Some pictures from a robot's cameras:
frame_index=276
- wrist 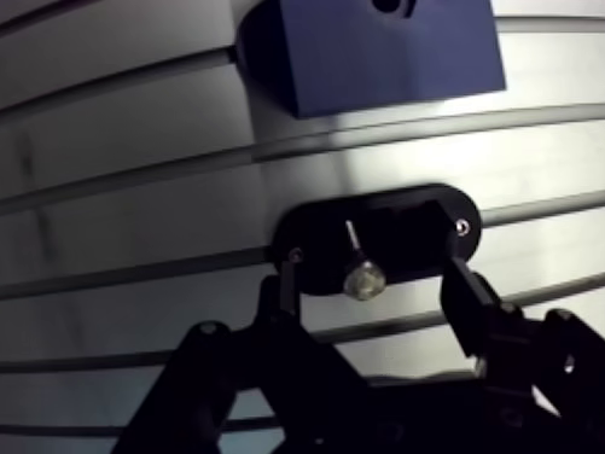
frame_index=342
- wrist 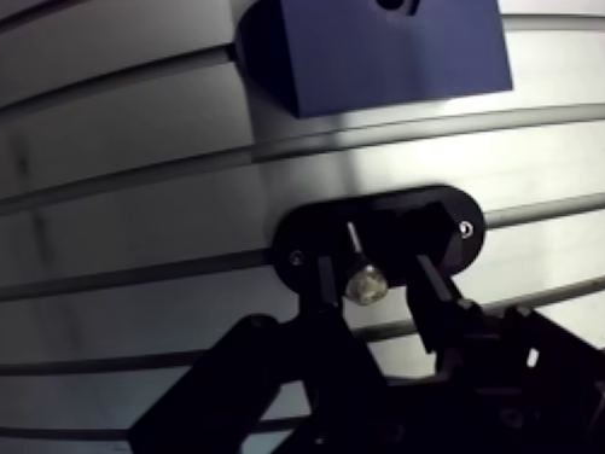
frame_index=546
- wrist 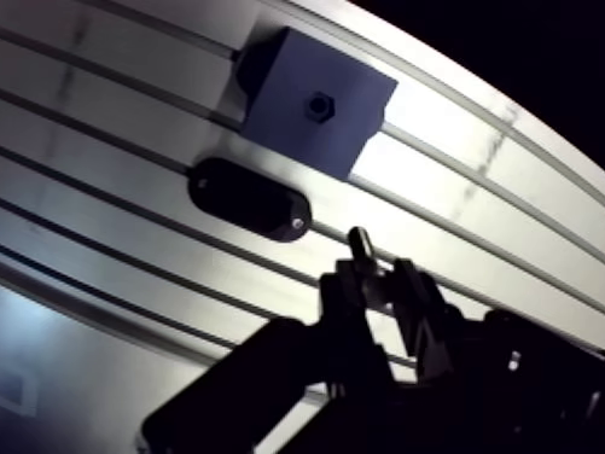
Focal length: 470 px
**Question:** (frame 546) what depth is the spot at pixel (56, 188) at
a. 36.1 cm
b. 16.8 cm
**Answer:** a

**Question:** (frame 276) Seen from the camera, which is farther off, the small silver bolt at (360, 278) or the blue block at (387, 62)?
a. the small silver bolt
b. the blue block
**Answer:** a

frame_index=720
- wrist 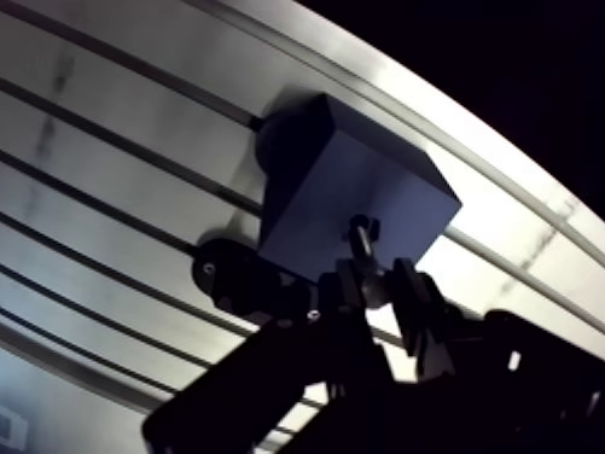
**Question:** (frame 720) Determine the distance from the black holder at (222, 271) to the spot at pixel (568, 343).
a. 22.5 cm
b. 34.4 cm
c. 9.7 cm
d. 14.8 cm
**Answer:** a

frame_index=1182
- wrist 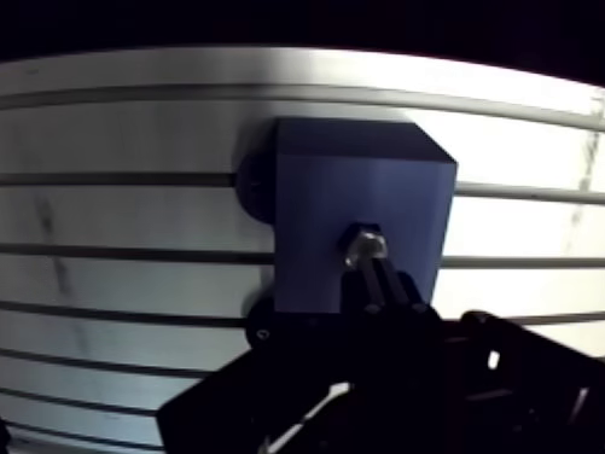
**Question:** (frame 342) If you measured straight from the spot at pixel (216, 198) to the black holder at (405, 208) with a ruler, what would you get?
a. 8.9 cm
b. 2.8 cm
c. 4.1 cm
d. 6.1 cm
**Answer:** a

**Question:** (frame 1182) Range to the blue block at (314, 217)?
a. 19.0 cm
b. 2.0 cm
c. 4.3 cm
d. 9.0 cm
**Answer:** a

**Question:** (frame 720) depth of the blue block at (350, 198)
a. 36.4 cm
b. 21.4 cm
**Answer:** b

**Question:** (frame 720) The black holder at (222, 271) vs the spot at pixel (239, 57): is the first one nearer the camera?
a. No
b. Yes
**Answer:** a

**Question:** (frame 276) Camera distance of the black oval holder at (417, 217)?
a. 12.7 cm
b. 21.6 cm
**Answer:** b

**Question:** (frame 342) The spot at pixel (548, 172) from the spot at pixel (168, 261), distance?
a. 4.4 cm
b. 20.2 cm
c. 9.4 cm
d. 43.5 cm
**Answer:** b

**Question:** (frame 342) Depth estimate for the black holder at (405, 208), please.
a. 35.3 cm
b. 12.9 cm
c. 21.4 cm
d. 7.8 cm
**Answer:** c

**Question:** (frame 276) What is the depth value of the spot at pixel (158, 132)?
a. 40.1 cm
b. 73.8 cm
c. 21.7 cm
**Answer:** c

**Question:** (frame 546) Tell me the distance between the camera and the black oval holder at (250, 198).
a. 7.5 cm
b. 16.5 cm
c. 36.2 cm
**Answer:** c

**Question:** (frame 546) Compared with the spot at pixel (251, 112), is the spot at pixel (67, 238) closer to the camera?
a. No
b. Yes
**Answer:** a

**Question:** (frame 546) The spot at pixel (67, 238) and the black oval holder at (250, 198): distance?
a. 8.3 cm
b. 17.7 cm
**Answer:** b

